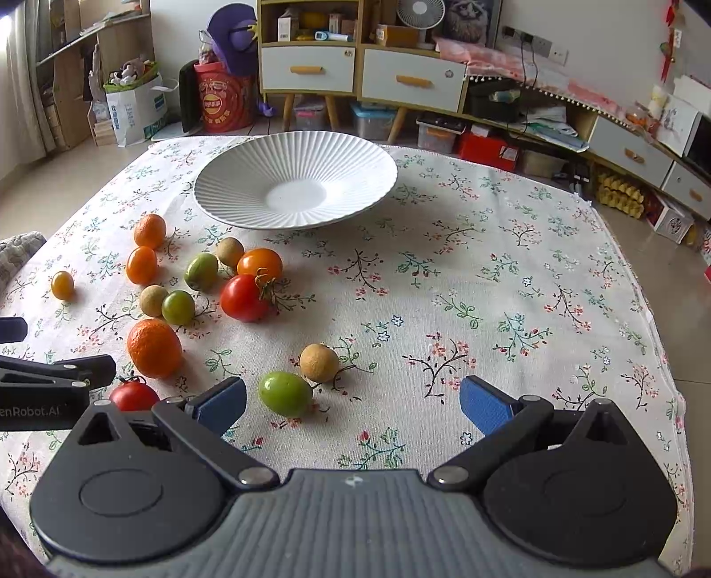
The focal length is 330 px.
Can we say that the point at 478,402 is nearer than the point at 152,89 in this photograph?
Yes

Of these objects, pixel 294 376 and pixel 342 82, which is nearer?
pixel 294 376

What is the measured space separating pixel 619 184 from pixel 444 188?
1264 millimetres

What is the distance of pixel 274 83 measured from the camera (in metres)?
1.04

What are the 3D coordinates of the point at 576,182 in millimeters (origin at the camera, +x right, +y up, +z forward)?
(889, 472, 1030)

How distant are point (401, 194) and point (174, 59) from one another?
165.7 centimetres

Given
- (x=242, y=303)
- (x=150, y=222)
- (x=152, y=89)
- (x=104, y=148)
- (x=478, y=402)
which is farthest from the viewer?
(x=104, y=148)

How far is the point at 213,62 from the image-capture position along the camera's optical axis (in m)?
1.04

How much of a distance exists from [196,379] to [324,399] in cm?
9.0

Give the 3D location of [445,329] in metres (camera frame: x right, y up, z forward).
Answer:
(0.072, -0.021, 0.247)

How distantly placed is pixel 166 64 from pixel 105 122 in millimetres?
440

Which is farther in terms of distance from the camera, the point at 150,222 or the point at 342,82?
the point at 342,82

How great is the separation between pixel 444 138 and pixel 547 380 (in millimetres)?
1160

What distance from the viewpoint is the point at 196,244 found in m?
0.30

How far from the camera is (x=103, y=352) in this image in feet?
0.70

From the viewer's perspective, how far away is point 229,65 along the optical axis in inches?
39.46

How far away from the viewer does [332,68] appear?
0.97m

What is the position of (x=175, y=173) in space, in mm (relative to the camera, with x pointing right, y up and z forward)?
(-250, 181, 393)

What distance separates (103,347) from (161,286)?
7.7 centimetres

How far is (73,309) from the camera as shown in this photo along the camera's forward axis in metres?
0.24

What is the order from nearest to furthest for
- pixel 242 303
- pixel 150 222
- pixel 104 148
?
pixel 242 303 → pixel 150 222 → pixel 104 148

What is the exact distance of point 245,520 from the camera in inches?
1.68

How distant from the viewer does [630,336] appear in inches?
9.52
